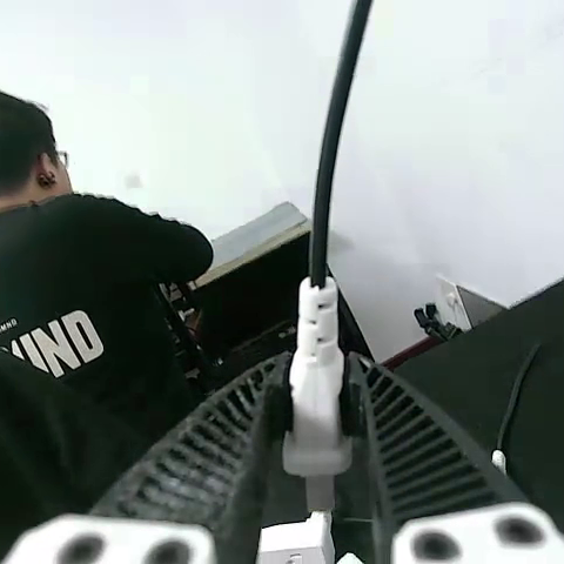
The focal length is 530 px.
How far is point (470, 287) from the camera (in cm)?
124.2
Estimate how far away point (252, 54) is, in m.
1.399
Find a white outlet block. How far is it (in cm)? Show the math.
Location: (448, 300)
Edge pixels: (438, 275), (457, 325)
Size in pixels = sqrt((457 - 438)^2 + (325 - 275)^2) = 53 px
True size: about 14.5 cm
Distance = focal length * true size / size in pixels = 530 * 14.5 / 53 = 145.0 cm
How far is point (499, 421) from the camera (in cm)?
36.8
